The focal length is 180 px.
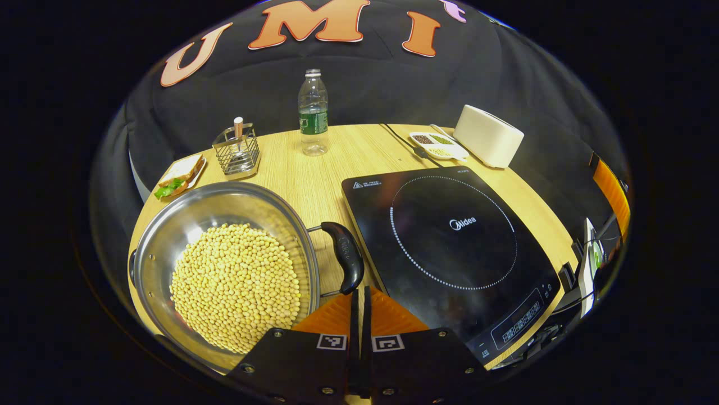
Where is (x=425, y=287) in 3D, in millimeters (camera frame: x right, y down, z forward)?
(64, 89, 148)

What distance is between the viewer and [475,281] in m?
0.148

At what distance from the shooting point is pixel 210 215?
20.4cm

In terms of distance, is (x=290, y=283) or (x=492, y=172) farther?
(x=492, y=172)

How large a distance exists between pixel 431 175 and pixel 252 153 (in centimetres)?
35.4

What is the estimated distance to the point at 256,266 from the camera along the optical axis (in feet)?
0.604

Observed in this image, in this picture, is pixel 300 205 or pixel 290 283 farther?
pixel 300 205

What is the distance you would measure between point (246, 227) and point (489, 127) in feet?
2.034

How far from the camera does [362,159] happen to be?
390mm

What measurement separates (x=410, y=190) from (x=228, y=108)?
1.970ft

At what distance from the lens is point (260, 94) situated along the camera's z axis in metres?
0.376

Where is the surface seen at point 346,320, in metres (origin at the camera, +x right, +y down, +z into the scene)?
(-0.007, 0.078, 0.086)

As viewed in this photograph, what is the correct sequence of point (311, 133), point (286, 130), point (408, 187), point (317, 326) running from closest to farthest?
point (317, 326), point (408, 187), point (311, 133), point (286, 130)

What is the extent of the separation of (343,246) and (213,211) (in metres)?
0.215

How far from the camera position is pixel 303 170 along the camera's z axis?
0.351 metres

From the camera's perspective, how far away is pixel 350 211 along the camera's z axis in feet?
0.713

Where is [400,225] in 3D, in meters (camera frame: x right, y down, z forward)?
(0.047, 0.026, 0.200)

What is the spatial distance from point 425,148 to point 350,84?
0.316m

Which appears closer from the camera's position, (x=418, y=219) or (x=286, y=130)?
(x=418, y=219)

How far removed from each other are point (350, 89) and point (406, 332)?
0.606m

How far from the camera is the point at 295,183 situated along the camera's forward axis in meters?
0.323

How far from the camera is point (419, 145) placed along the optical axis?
1.422 ft

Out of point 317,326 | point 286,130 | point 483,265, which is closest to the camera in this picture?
point 317,326
